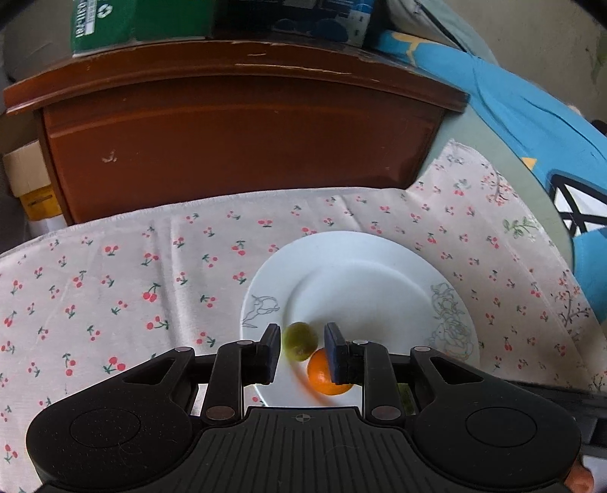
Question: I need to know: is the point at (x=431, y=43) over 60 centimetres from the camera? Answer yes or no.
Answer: no

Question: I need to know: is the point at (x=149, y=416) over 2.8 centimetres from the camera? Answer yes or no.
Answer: yes

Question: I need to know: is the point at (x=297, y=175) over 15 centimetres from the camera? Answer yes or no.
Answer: yes

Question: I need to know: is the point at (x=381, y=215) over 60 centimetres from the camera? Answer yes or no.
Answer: no

